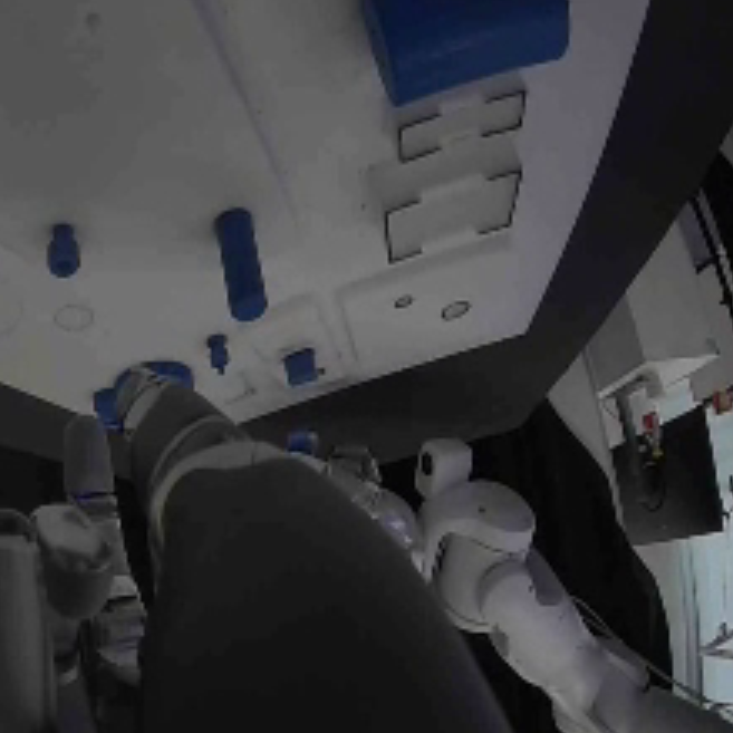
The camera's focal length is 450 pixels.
distance from camera to point (138, 85)?
=> 12.2 centimeters
distance camera the peg @ (242, 259)
=> 18.0 centimeters
which is deeper point (199, 179) or point (590, 420)
=> Point (590, 420)
Depth reading at point (249, 138)?
=> 16.0 centimeters
Let me know whether point (269, 195) is farther from the camera than 40 centimeters.
=> Nope
